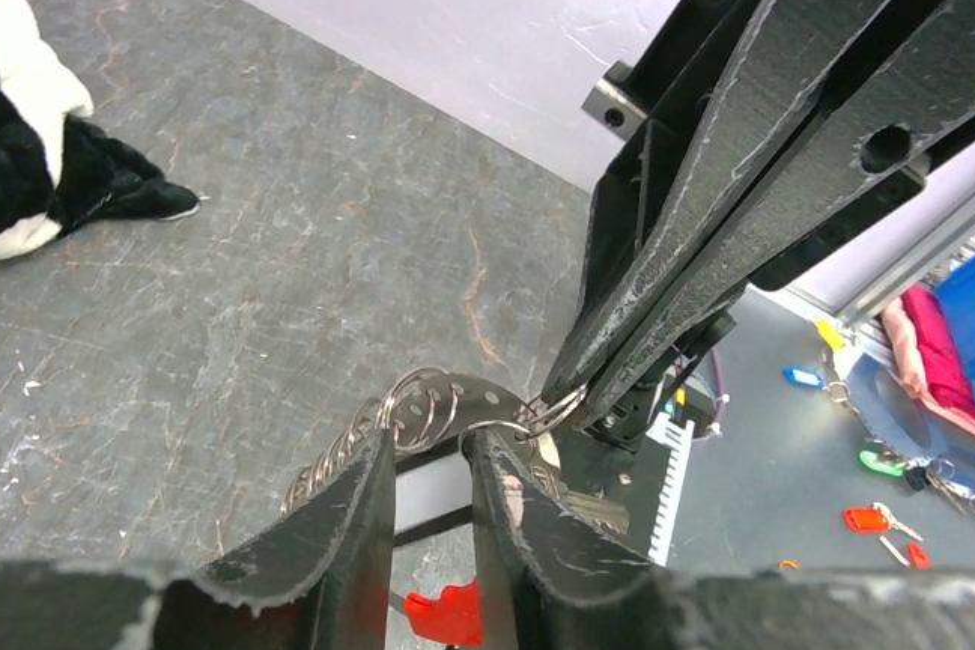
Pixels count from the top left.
**Question:** Measure the sideways offset of the orange clip at pixel [444, 617] from the jaws.
**Answer:** 0.4 centimeters right

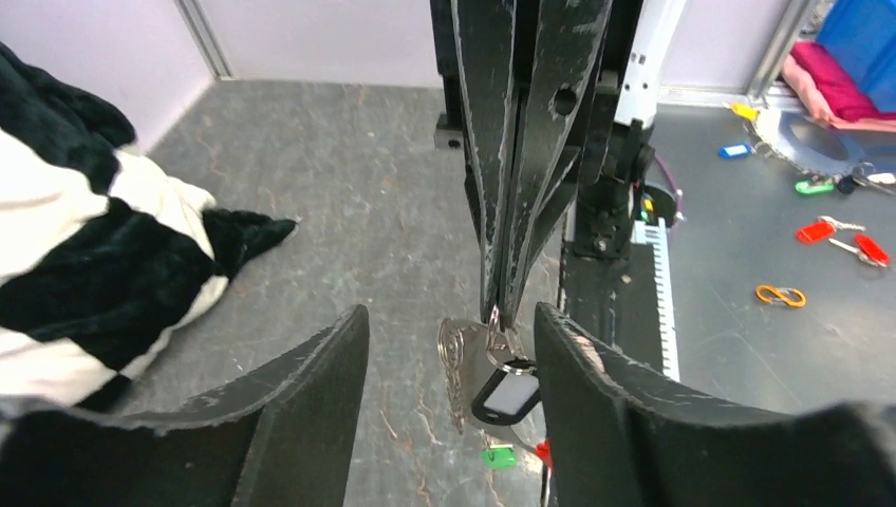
**Question:** Measure the sideways offset of the black tag at pixel [508, 396] from the jaws.
[A] 2.2 centimeters left [B] 2.2 centimeters right
**Answer:** B

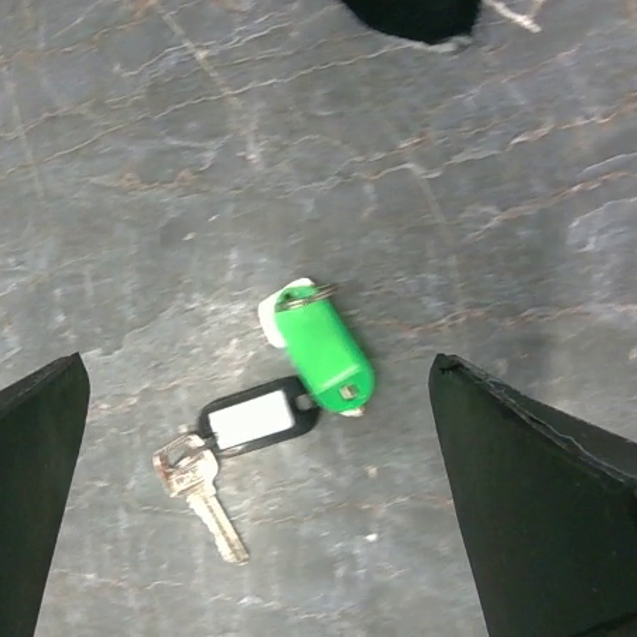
**Question:** Measure the sideways offset of the green key at pixel [326, 355] from the jaws.
[A] 2.3 centimeters right [B] 2.3 centimeters left
**Answer:** A

